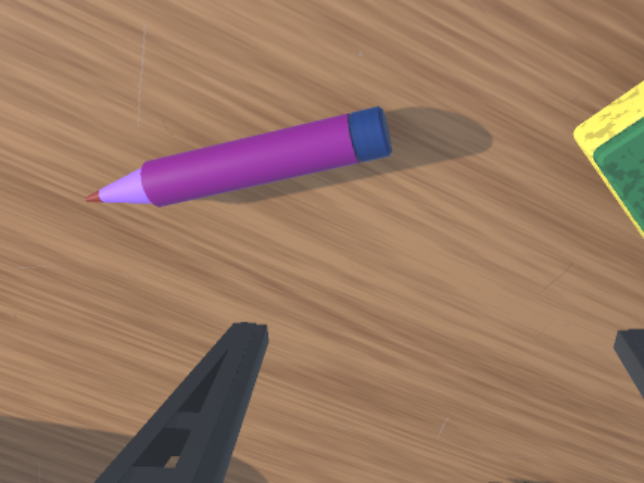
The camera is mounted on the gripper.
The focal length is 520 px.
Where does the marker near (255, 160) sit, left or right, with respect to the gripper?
Hmm, left.
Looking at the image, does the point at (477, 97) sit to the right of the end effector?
Yes.
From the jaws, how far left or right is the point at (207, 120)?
Roughly 6.7 centimeters to the left for the point at (207, 120).
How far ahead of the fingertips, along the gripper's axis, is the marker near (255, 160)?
6.9 centimeters in the pointing direction.
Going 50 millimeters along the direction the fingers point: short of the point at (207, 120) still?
Yes.
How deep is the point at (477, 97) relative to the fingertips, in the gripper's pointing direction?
About 8.2 centimeters along the axis.
